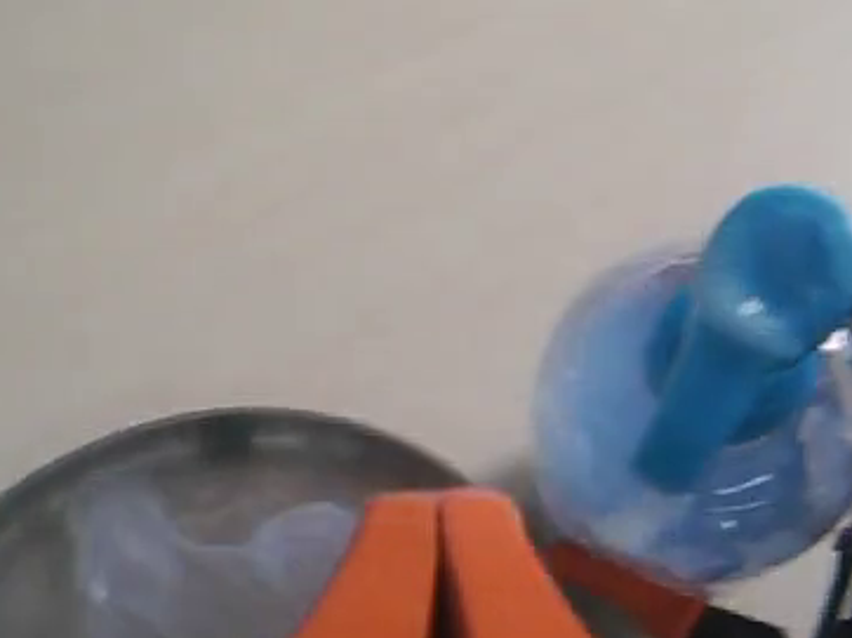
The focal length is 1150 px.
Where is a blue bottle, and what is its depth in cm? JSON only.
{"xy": [735, 474], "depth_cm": 31.6}
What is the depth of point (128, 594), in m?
0.41
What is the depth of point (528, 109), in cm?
55.0
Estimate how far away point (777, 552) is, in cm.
32.7
